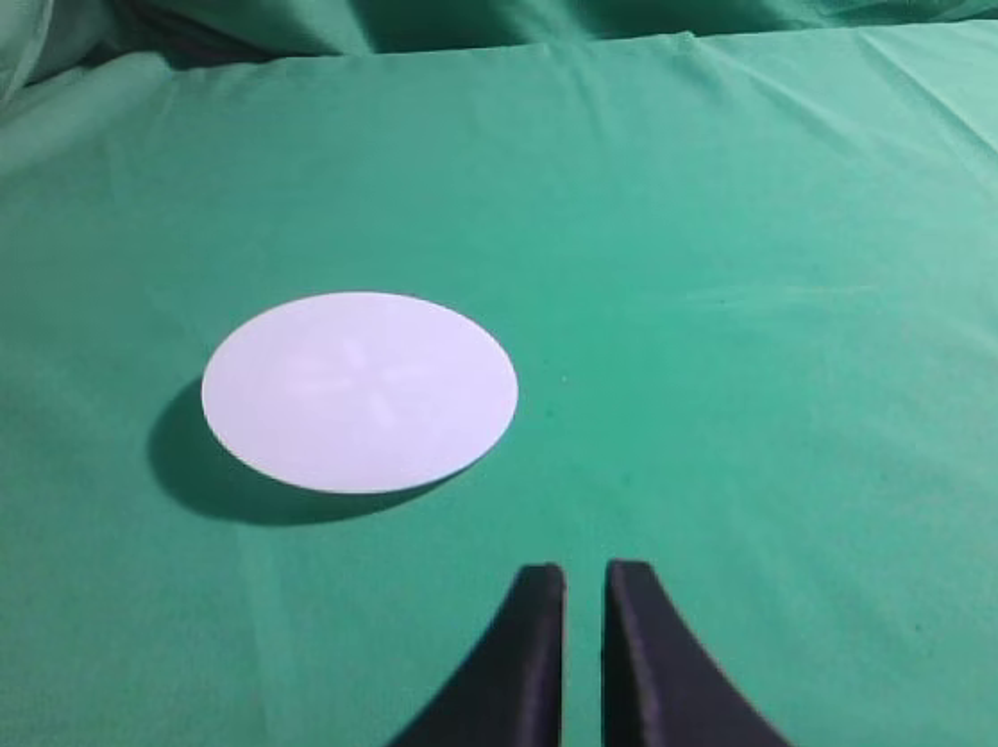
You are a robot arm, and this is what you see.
Q: To sit in the horizontal centre of the image, should the round white plate at 344,392 move right or left?
A: right
Q: moving the gripper 38 centimetres forward: do the fingertips end up past the round white plate at 344,392? Reply YES or NO.
A: YES.
